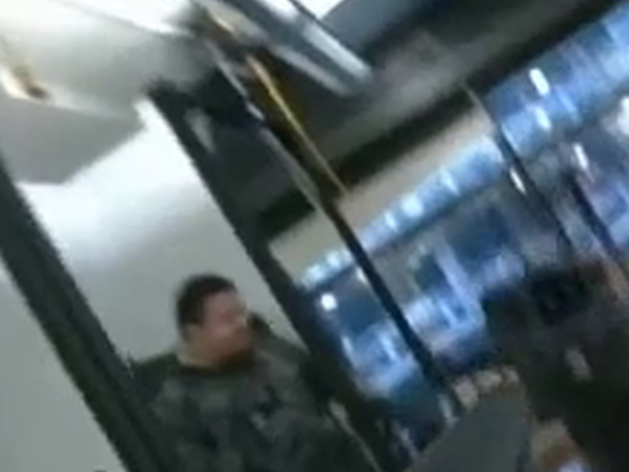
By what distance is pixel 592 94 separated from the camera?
4.31 m

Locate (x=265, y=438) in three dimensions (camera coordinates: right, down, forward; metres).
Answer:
(-0.096, 0.442, 2.109)

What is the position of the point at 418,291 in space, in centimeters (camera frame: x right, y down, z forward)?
(51.2, 26.4, 452.7)

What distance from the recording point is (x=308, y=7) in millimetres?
4127

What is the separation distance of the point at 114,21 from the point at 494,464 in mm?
3939

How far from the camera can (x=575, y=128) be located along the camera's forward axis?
433.3 centimetres

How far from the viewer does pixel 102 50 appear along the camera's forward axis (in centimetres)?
398.2

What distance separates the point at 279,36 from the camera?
12.879 ft

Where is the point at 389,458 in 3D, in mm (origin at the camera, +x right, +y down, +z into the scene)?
(188, 541, 2287)

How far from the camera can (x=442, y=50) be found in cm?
452.5

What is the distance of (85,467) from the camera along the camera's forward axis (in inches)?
162.70

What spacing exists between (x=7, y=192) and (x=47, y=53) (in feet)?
10.03

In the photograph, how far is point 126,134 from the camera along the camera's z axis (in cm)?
430.4

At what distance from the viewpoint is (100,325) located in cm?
88.2

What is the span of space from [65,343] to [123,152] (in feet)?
11.55
